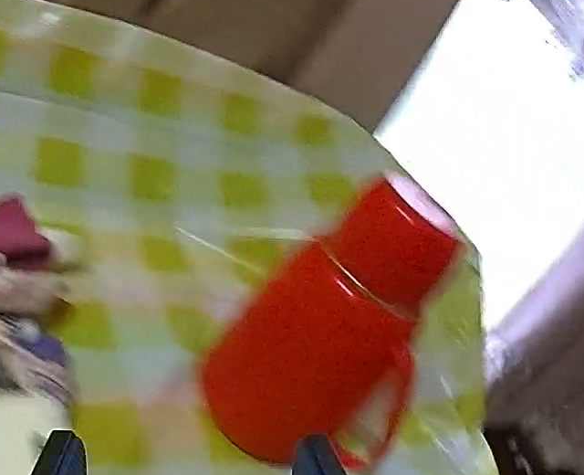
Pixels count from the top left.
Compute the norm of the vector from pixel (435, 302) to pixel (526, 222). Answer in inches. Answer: 36.5 inches
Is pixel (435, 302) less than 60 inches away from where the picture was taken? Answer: Yes
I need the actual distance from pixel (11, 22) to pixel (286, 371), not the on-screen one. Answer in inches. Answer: 18.0 inches
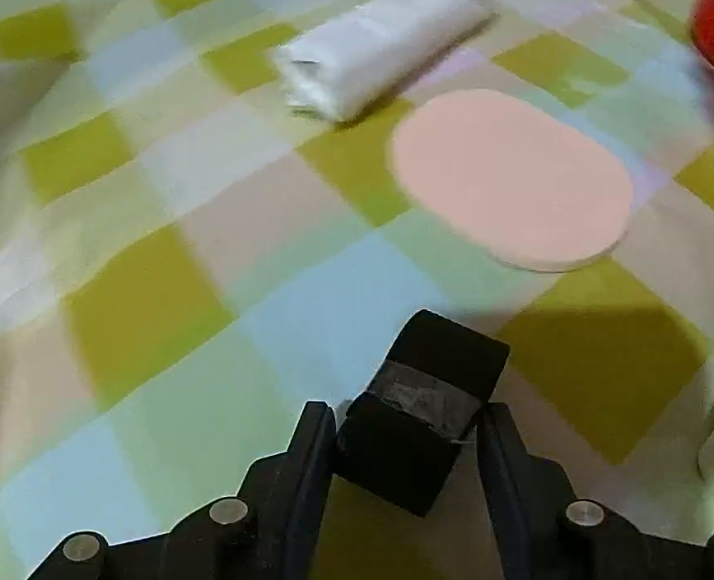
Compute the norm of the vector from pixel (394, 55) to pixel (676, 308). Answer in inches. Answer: 6.1 inches
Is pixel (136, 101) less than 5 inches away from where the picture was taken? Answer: No
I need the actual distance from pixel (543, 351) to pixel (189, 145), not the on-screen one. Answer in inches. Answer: 6.8 inches
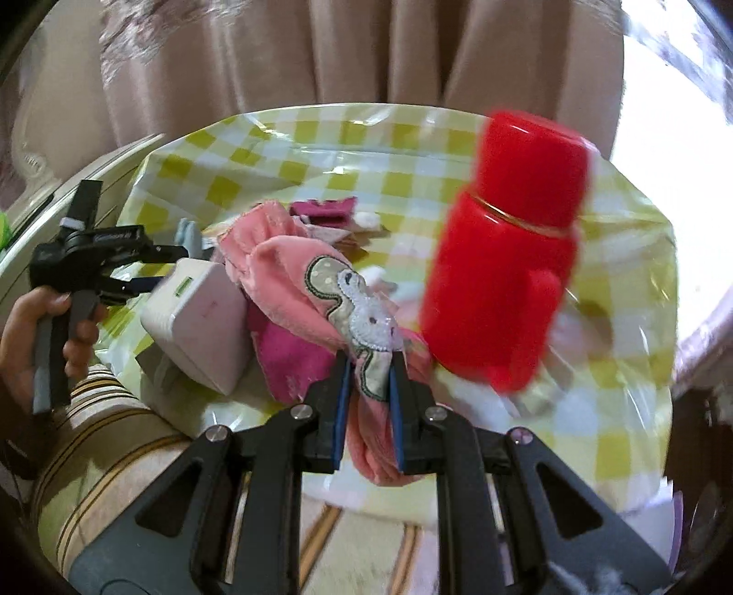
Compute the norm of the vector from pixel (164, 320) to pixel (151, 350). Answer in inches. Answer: 4.9 inches
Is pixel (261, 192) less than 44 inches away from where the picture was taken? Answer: Yes
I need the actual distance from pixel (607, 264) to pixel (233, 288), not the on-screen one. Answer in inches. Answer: 17.5 inches
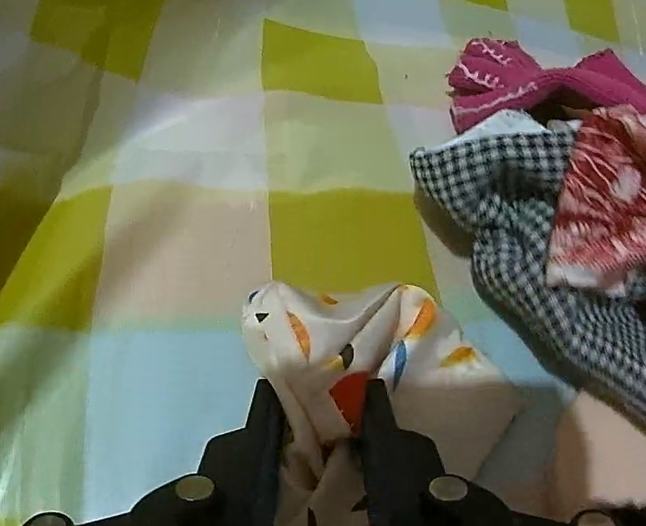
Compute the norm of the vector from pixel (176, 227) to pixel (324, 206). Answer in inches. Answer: 2.1 inches
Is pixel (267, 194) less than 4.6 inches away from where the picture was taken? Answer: No
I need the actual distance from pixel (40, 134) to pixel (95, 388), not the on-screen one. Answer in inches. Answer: 3.5 inches
